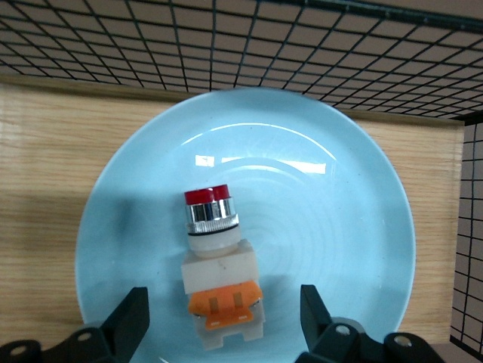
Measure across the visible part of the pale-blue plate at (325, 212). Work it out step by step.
Real size ~ 18.2 cm
Opposite edges: (80, 225), (413, 225)
Apparent size = 413 - 80 = 333 px
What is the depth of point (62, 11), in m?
0.10
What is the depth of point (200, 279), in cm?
14.4
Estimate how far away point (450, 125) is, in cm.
19.8
